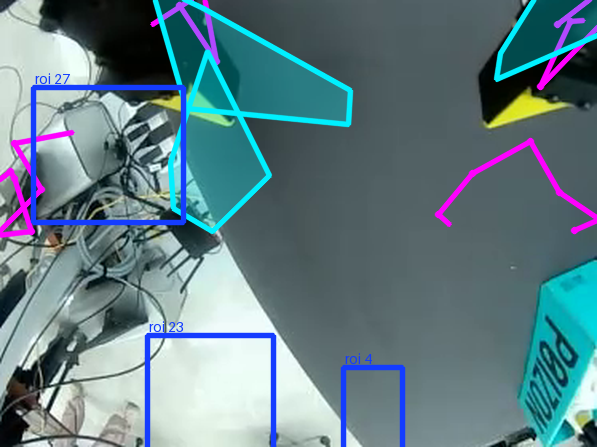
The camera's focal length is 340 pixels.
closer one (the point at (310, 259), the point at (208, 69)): The point at (208, 69)
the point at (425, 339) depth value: 47.5 centimeters
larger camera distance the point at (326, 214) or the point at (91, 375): The point at (91, 375)
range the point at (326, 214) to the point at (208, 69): 29.8 centimeters
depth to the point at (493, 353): 50.0 centimeters
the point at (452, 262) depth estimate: 40.9 centimeters
